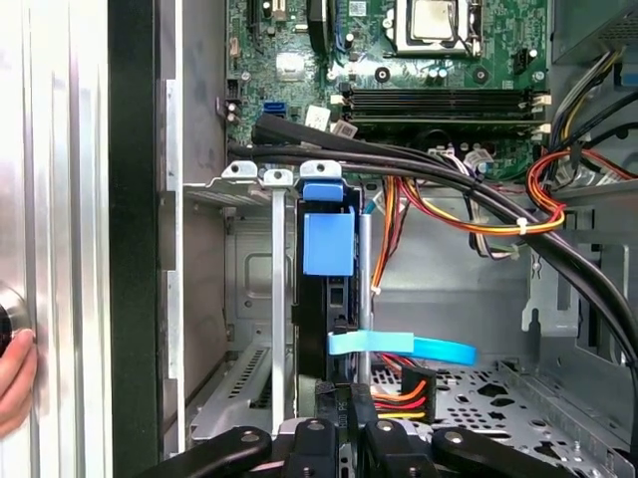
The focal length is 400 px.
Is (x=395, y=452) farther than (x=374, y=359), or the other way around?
(x=374, y=359)

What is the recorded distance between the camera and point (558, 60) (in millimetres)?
301

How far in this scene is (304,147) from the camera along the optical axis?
239 millimetres

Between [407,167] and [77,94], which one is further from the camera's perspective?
[77,94]

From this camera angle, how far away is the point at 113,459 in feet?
0.507

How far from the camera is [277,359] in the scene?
0.172 metres

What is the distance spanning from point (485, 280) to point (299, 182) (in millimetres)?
217

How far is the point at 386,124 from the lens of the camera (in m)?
0.273

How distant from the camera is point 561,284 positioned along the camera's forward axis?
0.852ft

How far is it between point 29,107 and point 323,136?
0.268m

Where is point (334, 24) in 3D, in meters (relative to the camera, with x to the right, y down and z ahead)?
(0.011, -0.157, 0.279)

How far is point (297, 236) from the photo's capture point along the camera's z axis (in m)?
0.169

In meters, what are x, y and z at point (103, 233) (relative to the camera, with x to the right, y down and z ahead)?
(-0.181, -0.009, 0.329)

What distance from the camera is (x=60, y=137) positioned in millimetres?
327

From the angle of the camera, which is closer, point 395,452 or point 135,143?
point 395,452

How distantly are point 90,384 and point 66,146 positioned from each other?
0.203 m

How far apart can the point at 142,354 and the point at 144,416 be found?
2.5 cm
